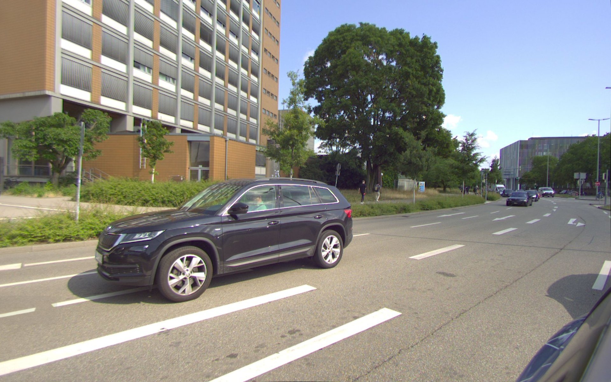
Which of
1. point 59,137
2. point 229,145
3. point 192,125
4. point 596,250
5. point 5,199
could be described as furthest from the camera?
point 192,125

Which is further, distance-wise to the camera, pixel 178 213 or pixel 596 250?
pixel 596 250

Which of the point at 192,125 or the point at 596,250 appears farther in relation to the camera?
the point at 192,125

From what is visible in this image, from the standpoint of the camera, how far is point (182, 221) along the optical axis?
4.21 meters

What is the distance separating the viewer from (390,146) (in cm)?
2939

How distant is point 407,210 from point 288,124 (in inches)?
407

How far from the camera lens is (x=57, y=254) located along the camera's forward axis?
272 inches

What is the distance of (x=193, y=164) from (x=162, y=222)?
23985 millimetres

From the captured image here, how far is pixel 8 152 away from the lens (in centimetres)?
2677

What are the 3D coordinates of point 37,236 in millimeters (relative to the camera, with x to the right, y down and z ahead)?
(-6552, 1164, 7829)

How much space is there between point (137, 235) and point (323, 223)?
304cm

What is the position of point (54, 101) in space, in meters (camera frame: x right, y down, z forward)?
(-19.55, -6.57, 25.02)

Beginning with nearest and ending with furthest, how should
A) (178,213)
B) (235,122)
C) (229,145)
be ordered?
(178,213), (229,145), (235,122)

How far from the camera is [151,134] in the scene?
19.9 m

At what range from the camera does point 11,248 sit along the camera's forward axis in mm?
7101

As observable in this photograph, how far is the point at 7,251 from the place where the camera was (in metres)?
7.08

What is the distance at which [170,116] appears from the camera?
37.3 meters

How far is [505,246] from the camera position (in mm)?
8395

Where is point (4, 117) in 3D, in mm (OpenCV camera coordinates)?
(-25161, -5693, 26798)

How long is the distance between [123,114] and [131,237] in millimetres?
31871

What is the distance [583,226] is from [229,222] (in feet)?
51.4

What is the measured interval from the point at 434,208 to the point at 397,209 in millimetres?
5064

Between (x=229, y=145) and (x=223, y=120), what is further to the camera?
(x=223, y=120)
